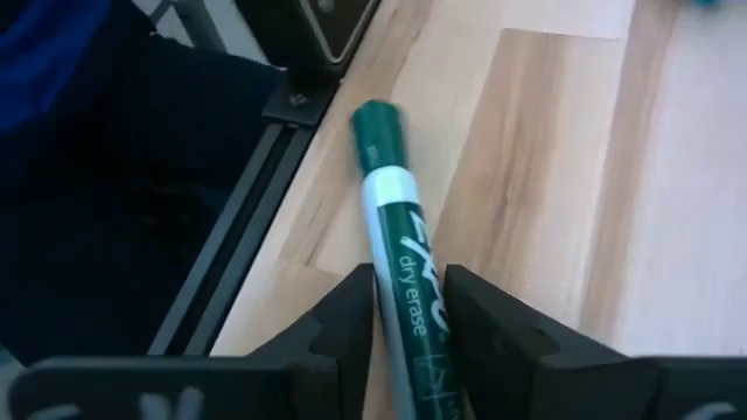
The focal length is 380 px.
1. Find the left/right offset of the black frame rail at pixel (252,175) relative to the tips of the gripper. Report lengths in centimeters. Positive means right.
-5.1
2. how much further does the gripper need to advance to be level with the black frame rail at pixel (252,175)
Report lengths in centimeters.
2.4
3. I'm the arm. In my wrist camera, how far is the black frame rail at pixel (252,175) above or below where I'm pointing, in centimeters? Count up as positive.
2.3
